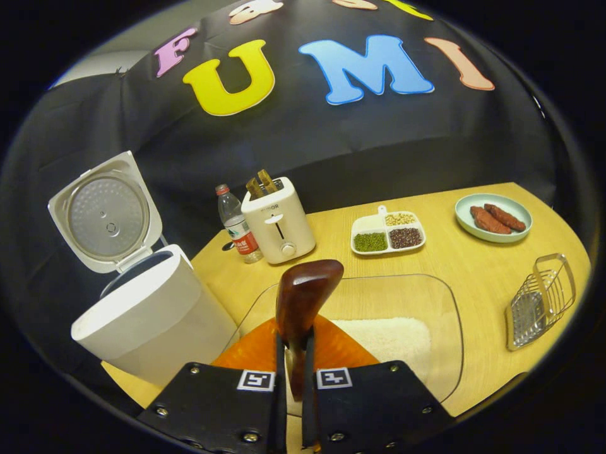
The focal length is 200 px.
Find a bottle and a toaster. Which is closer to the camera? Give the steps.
Bottle: pixel (231, 216), depth ≈ 45.9 cm
Toaster: pixel (273, 212), depth ≈ 40.5 cm
Depths: 40.5 < 45.9
Closer to the camera: toaster
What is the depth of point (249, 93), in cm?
49.5
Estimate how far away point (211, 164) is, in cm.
66.1
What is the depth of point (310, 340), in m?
0.10
